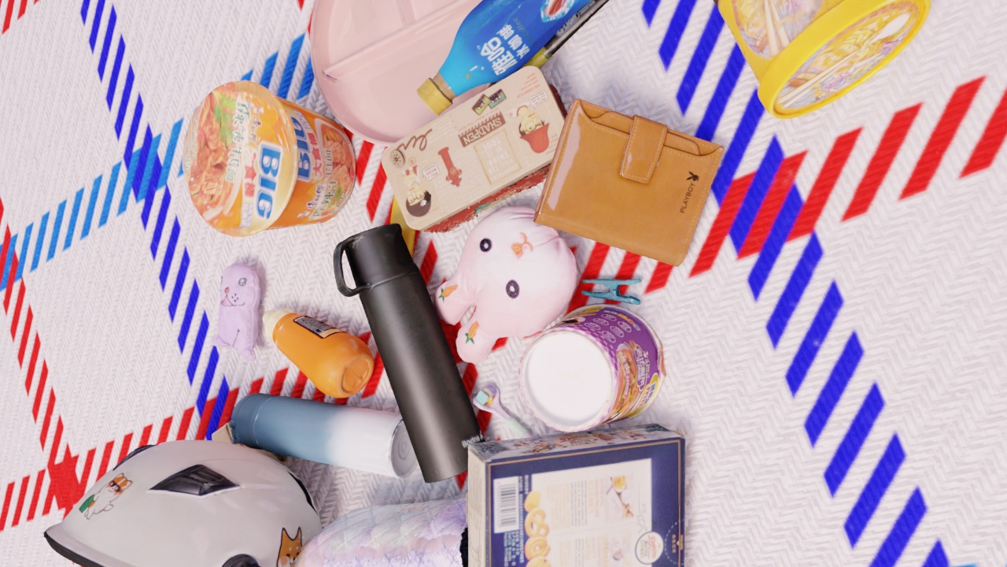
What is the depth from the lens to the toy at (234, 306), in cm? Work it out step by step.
Edge pixels: (251, 265), (240, 356)
Real size across the view ≈ 10.5 cm
Apparent size = sqrt((251 - 240)^2 + (356 - 265)^2) = 92 px
Focal length ≈ 720 px
Distance from the camera = focal length * real size / apparent size = 720 * 10.5 / 92 = 82.2 cm
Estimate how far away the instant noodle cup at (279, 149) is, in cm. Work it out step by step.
Edge pixels: (182, 160), (355, 160)
Real size across the view ≈ 17.8 cm
Apparent size = 355 - 182 = 173 px
Distance from the camera = focal length * real size / apparent size = 720 * 17.8 / 173 = 74.1 cm
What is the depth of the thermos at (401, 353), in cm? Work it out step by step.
Edge pixels: (358, 233), (465, 472)
Real size across the view ≈ 24.9 cm
Apparent size = sqrt((465 - 358)^2 + (472 - 233)^2) = 262 px
Distance from the camera = focal length * real size / apparent size = 720 * 24.9 / 262 = 68.4 cm
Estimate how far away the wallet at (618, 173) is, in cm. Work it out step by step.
Edge pixels: (554, 156), (705, 205)
Real size across the view ≈ 13.1 cm
Apparent size = sqrt((705 - 554)^2 + (205 - 156)^2) = 159 px
Distance from the camera = focal length * real size / apparent size = 720 * 13.1 / 159 = 59.3 cm
